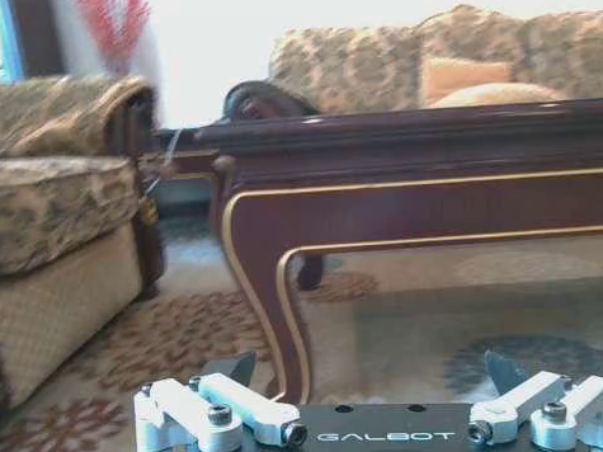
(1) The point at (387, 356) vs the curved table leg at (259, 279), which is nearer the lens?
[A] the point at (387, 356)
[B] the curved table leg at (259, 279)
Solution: [B]
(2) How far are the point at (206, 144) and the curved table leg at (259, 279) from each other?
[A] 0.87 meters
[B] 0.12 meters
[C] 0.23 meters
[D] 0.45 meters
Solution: [C]
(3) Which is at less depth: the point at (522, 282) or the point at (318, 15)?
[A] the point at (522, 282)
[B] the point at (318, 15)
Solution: [A]
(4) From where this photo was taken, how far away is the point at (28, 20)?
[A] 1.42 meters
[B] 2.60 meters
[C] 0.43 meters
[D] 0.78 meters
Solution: [B]
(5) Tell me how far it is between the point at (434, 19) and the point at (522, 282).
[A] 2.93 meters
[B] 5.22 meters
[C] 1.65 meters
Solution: [C]
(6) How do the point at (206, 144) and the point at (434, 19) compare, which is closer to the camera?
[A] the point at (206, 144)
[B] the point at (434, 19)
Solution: [A]
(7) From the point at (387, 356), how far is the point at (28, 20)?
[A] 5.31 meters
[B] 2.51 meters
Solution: [B]
